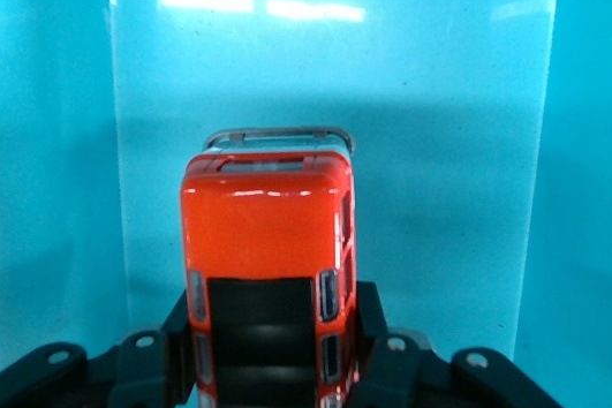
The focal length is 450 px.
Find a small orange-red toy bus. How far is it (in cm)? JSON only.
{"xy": [267, 193], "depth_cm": 10.8}
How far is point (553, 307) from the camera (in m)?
0.217
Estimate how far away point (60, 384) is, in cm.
10.0
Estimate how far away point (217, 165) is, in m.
0.117
